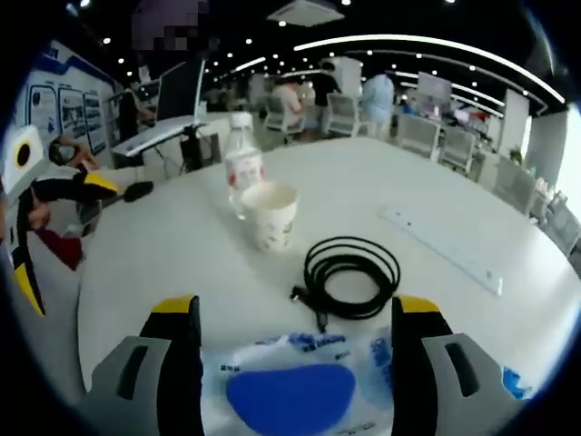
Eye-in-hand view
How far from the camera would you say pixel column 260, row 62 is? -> 371.9 cm
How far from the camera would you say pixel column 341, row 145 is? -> 73.4 cm
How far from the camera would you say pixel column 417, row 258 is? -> 24.6 cm
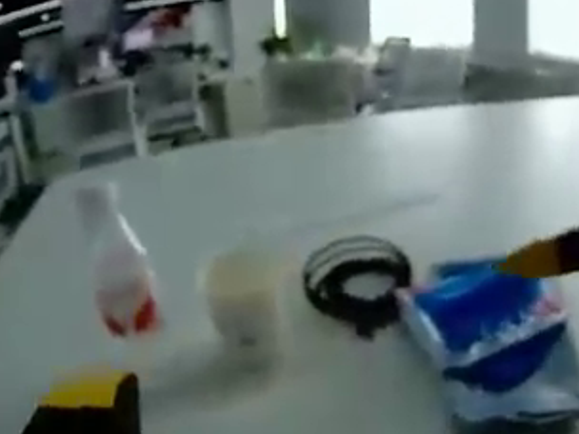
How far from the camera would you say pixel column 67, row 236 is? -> 61.1 cm
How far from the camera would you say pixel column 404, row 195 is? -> 61.8 cm
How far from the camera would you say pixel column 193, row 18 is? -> 538.7 cm
